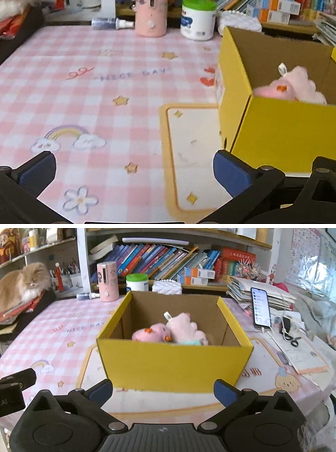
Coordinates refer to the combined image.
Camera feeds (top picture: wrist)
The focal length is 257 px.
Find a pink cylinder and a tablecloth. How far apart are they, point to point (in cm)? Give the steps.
Pink cylinder: pixel (151, 4), depth ≈ 60.5 cm
Tablecloth: pixel (66, 95), depth ≈ 43.5 cm
Difference in the image plane ≈ 27.1 cm
Depth difference = 60.5 - 43.5 = 17.0 cm
Distance = sqrt(difference in the image plane^2 + depth difference^2) = sqrt(27.1^2 + 17.0^2) = 32.0 cm
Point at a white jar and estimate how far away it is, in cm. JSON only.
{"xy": [198, 19], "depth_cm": 60.9}
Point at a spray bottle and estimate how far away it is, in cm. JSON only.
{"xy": [112, 23], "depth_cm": 68.2}
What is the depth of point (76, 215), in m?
0.249
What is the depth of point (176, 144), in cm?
34.3
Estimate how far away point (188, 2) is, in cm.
60.8
